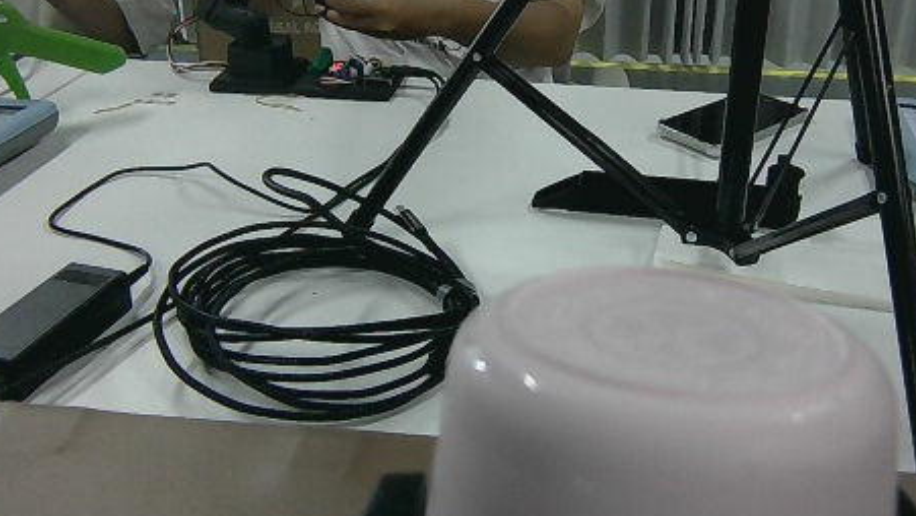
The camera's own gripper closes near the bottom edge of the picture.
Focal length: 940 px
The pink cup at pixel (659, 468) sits 6.4 cm from the gripper's fingertips.
